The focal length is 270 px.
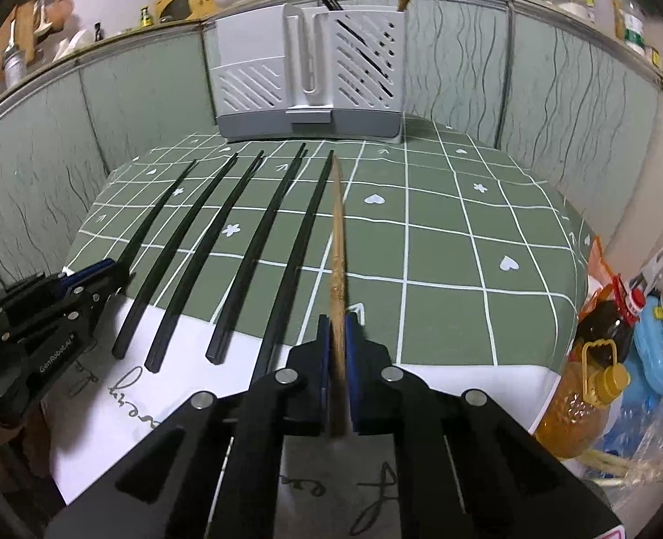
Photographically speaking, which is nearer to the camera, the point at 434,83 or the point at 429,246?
the point at 429,246

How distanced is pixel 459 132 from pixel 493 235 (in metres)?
0.251

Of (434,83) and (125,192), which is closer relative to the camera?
(125,192)

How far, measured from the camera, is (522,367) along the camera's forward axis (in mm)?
102

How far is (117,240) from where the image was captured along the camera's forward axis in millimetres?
189

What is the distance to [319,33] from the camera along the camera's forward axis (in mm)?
210

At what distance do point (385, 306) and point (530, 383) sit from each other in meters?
0.088

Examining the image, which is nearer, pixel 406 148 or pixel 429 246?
pixel 429 246

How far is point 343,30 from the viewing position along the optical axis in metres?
0.200

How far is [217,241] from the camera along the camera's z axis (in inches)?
6.93

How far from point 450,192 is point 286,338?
178mm

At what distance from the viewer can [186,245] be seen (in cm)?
17.6

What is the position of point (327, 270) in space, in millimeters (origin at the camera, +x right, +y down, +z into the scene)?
(-2, 0, 155)

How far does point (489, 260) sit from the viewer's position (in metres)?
0.155

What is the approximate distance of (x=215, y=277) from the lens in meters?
0.154

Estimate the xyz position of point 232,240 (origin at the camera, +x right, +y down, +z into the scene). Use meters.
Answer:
(-0.068, -0.019, 0.175)

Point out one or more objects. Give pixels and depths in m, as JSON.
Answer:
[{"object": "wooden chopstick", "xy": [338, 241], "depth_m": 0.167}, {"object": "holder", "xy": [306, 74], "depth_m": 0.250}]

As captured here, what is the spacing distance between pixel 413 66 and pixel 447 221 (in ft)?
1.673
